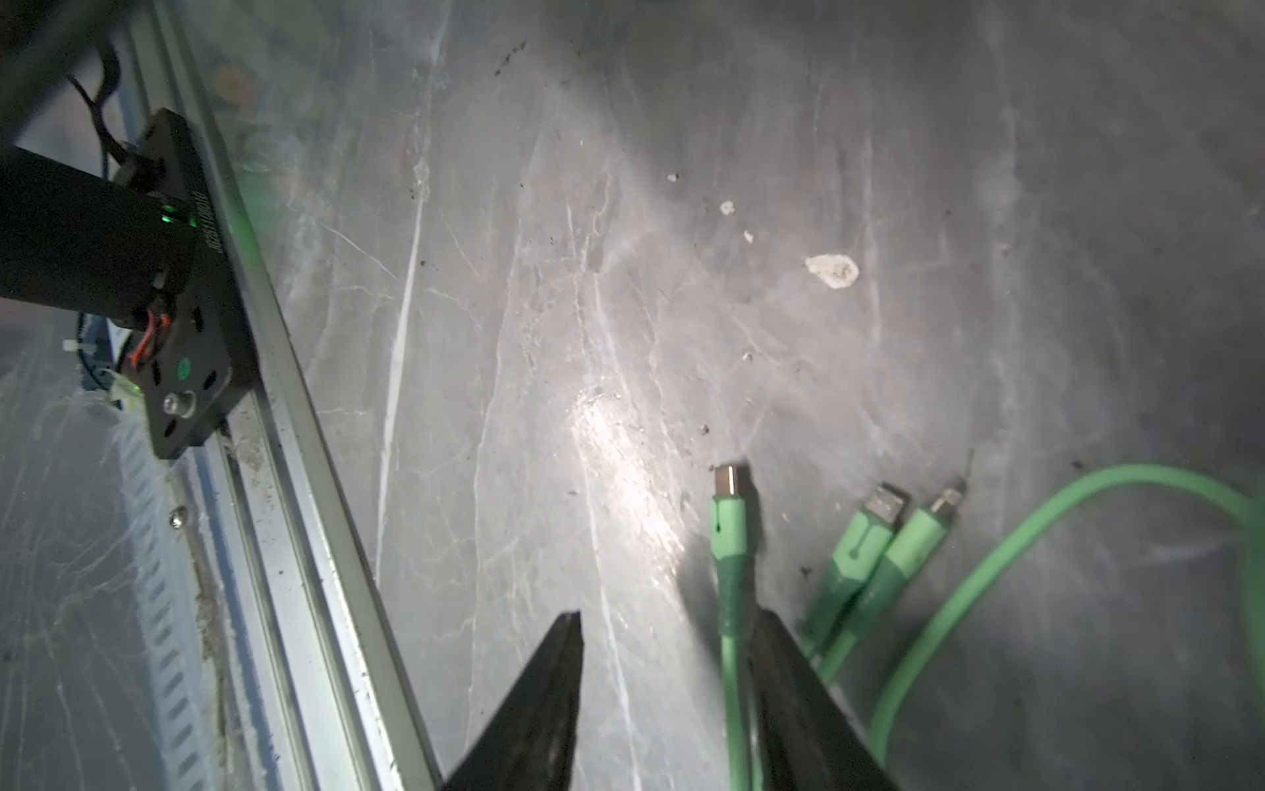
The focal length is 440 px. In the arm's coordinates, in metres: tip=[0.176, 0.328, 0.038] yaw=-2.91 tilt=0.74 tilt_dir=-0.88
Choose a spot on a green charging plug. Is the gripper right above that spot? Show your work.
Green charging plug: at (867, 536)
Spot straight below the gripper: (693, 603)
Gap right in the image: about 0.045 m
Gap up in the image: about 0.019 m
Image right, in the arm's axes = (cos(yaw), sin(yaw)) = (cos(-2.91), sin(-2.91)) = (-0.973, -0.230)
Image up, in the arm's axes = (-sin(yaw), cos(yaw)) = (0.230, -0.973)
Move = gap right * image right + gap up * image up = 0.045 * (-0.973, -0.230) + 0.019 * (0.230, -0.973) = (-0.039, -0.029) m
New position = tip + move = (0.176, 0.328) + (-0.039, -0.029) = (0.137, 0.299) m
Distance to move = sqrt((-0.039)^2 + (-0.029)^2) = 0.049 m
Lined up (within 0.02 m)? 0.049 >= 0.02, so no
